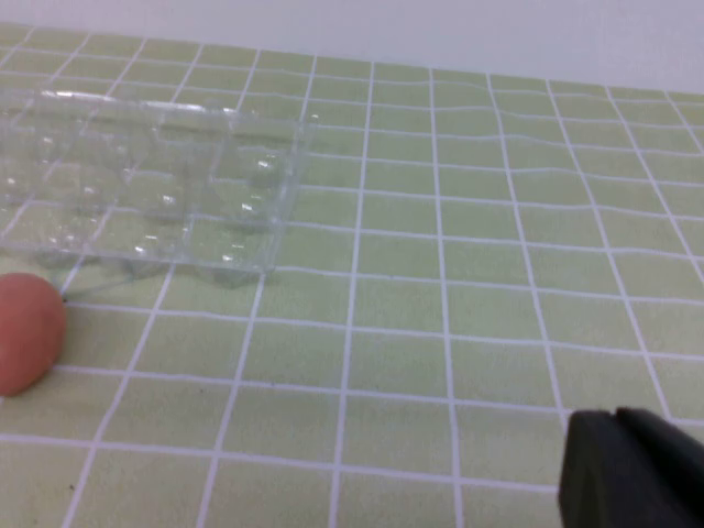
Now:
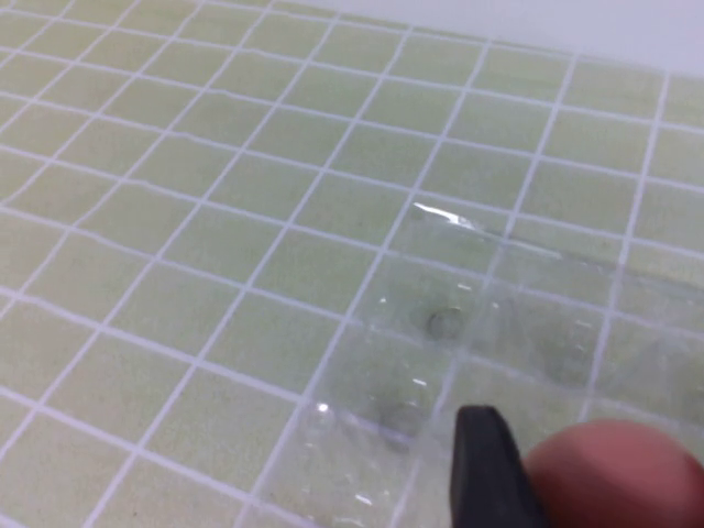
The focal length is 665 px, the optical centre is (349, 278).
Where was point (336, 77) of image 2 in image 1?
out of view
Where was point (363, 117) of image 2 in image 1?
out of view
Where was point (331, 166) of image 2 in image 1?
out of view
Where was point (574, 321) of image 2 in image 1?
[60, 129]
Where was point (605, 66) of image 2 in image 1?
[111, 21]
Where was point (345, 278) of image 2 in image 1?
out of view
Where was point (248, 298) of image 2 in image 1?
out of view
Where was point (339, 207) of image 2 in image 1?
out of view
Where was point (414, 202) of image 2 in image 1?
out of view
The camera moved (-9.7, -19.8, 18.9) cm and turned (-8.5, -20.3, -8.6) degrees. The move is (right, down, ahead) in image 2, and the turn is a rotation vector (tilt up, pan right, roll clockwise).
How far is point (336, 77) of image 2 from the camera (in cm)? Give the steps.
In image 1: out of view, so can't triangulate
Depth by eye ≈ 37.5 cm
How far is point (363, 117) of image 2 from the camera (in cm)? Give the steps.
In image 1: out of view, so can't triangulate
Depth by eye ≈ 34.9 cm
